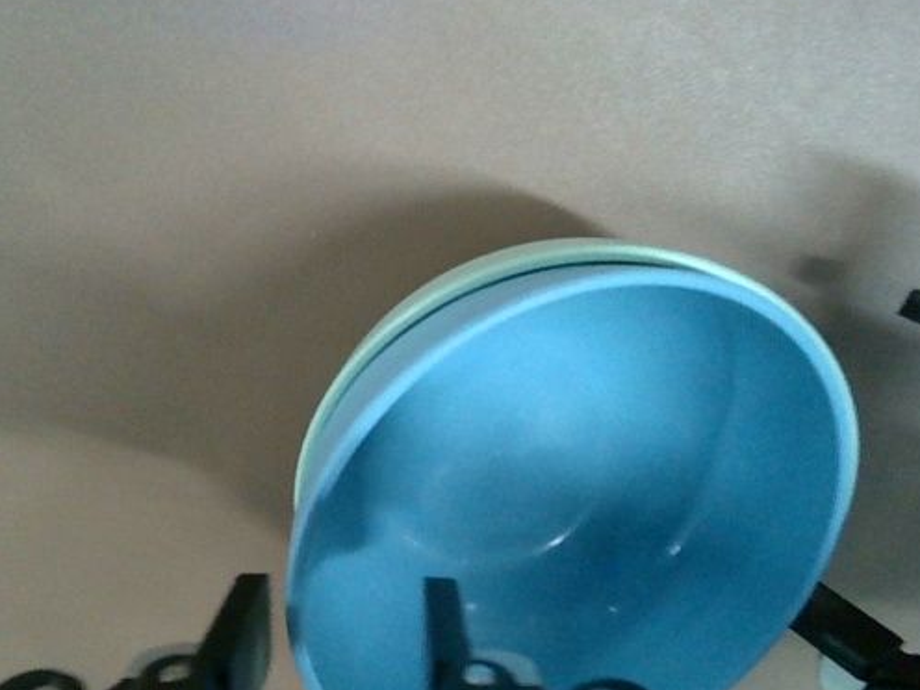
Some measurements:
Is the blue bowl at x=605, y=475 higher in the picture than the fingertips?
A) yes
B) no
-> A
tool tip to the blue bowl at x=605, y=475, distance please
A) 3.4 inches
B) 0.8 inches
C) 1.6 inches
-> A
